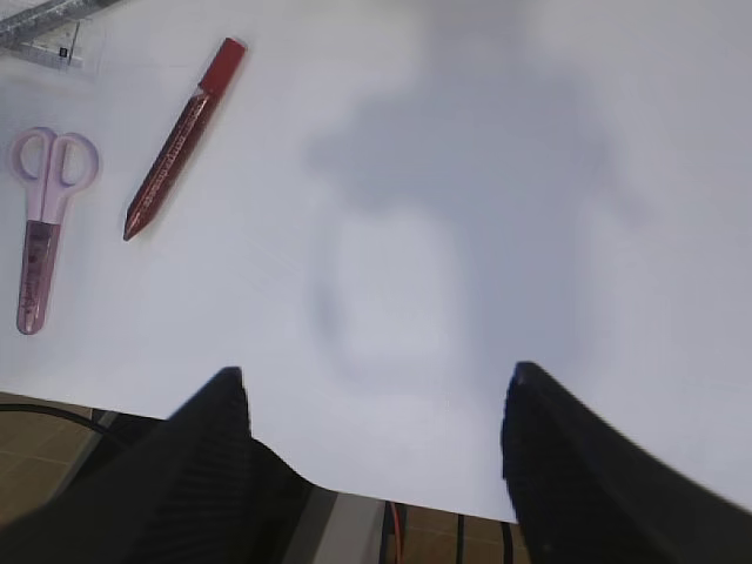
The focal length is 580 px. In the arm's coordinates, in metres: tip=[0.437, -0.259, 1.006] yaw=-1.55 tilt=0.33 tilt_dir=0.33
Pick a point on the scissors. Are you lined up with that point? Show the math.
Scissors: at (48, 190)
Where the gripper would land: (404, 262)
Gap right in the image ≈ -0.211 m
Gap up in the image ≈ 0.040 m
Image right, in the arm's axes = (cos(yaw), sin(yaw)) = (cos(-1.55), sin(-1.55)) = (0.021, -1.000)
Image up, in the arm's axes = (-sin(yaw), cos(yaw)) = (1.000, 0.021)
Move = gap right × image right + gap up × image up = -0.211 × (0.021, -1.000) + 0.040 × (1.000, 0.021) = (0.036, 0.212) m
Goal = tip + move = (0.437, -0.259) + (0.036, 0.212) = (0.473, -0.047) m
Length of the move = √(0.036² + 0.212²) = 0.215 m
Lined up (within 0.02 m)? 0.215 ≥ 0.02, so no
